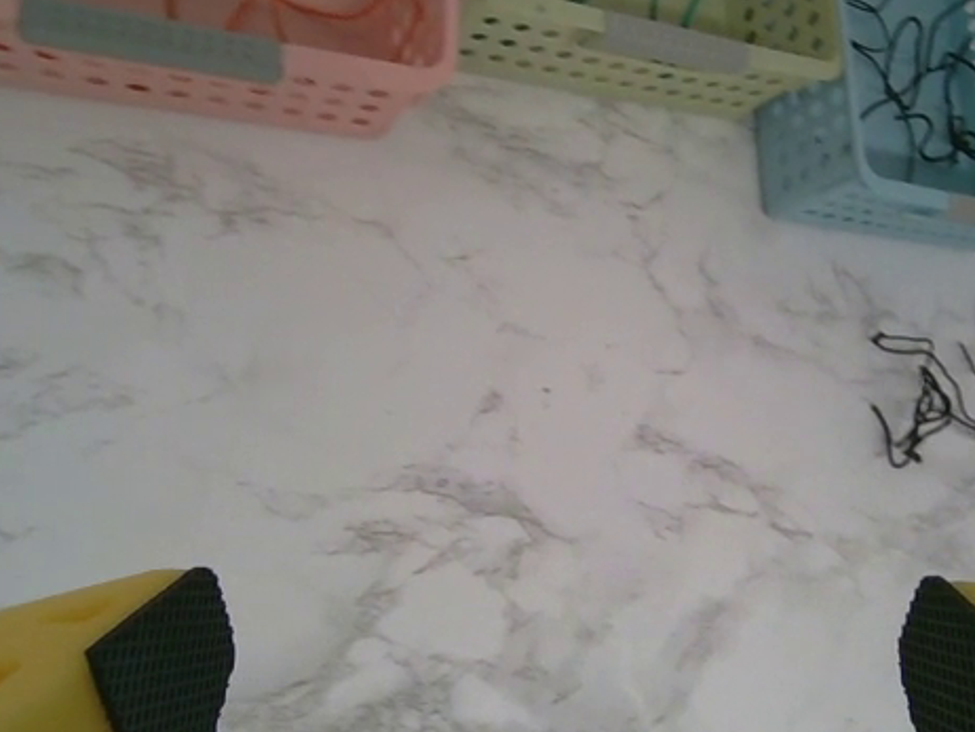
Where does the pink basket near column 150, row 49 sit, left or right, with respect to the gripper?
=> Going by the photo, left.
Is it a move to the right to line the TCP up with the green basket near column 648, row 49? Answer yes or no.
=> Yes.
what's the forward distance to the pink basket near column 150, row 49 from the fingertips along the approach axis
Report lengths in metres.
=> 0.219 m.
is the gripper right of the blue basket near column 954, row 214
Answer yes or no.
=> No.
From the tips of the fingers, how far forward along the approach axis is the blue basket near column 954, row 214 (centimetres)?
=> 36.2 cm from the fingertips.
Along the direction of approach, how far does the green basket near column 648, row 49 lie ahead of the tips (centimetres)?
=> Around 32.6 cm forward.
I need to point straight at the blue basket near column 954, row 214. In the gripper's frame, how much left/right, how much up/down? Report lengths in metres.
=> It's 0.206 m right and 0.072 m down.
